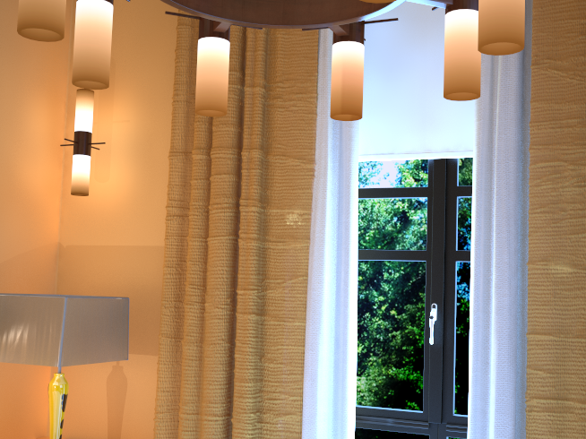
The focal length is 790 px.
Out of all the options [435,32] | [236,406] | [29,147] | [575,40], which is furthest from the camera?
[29,147]

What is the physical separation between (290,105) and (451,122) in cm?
75

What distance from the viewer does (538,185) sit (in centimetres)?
316

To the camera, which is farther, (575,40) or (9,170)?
(9,170)

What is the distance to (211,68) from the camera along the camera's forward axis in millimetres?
2123

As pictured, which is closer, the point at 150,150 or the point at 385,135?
the point at 385,135

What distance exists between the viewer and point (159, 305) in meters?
3.96

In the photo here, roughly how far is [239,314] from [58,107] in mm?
1605

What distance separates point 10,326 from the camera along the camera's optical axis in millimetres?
3442

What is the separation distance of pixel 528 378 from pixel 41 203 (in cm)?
255

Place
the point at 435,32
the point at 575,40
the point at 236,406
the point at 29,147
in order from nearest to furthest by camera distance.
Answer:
the point at 575,40 → the point at 236,406 → the point at 435,32 → the point at 29,147

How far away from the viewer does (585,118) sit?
3119mm

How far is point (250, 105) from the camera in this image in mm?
3654

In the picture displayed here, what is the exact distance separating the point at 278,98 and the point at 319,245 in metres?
0.70

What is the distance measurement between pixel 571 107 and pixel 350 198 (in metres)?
0.99

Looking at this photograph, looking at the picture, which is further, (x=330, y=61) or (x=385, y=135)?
(x=385, y=135)

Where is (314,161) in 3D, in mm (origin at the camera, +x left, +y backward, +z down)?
(-98, -3551, -258)

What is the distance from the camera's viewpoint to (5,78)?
3900 mm

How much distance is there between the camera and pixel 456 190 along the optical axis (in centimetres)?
369

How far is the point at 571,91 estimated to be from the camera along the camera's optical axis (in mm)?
3145

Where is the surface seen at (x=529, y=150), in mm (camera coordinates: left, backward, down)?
(-949, -3190, -278)

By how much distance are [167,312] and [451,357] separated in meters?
1.33

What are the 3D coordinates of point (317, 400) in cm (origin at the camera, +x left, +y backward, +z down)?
(-11, -341, 78)
